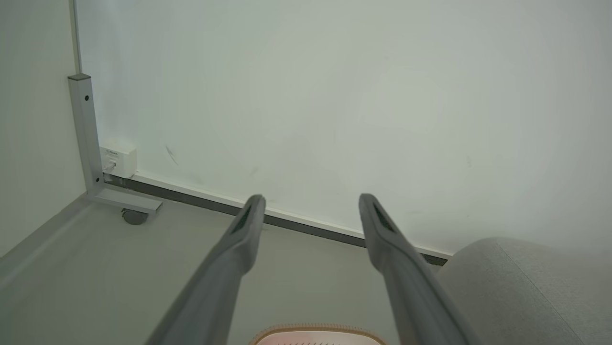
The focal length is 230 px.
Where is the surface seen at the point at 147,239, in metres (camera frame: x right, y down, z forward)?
(-0.450, 0.155, 0.643)

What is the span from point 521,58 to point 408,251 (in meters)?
0.795

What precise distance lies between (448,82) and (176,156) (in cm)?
80.8

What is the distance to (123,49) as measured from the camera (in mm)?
565

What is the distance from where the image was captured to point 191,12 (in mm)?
529

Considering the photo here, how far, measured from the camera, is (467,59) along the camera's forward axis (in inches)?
22.56

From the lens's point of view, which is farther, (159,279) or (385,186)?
(385,186)

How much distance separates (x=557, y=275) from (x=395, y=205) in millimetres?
425

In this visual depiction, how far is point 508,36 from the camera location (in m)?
0.543

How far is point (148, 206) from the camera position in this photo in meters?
0.637

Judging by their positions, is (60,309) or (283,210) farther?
(283,210)

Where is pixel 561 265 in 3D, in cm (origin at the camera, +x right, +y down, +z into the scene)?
(58.4, 18.7, 50.1)

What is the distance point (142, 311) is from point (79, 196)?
347mm

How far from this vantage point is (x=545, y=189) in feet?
2.491

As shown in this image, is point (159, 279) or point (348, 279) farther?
point (348, 279)

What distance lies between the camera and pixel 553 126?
2.130 ft

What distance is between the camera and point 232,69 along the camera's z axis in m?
0.592
